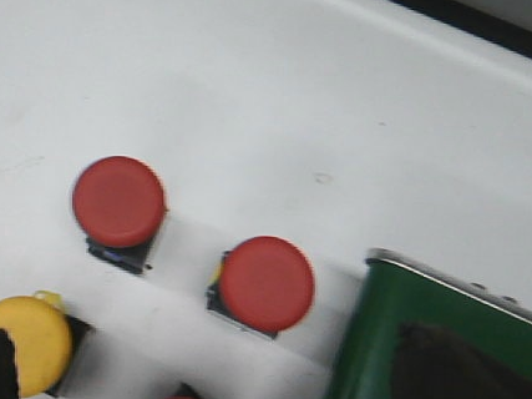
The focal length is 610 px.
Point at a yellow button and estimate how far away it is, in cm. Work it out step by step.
Position in the image: (36, 327)
Edge pixels: (2, 299), (58, 378)
Apparent span = sqrt((58 - 2)^2 + (378 - 299)^2) = 97 px
True span: about 3.7 cm
Distance = focal length * true span / apparent span = 610 * 3.7 / 97 = 23.3 cm
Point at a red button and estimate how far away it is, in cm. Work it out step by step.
Position in the image: (117, 198)
Edge pixels: (72, 201), (163, 201)
Apparent span = 163 - 72 = 91 px
True span: about 3.6 cm
Distance = focal length * true span / apparent span = 610 * 3.6 / 91 = 24.1 cm
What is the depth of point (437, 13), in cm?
35.6
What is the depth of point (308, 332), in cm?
31.0
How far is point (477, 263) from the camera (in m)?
0.324
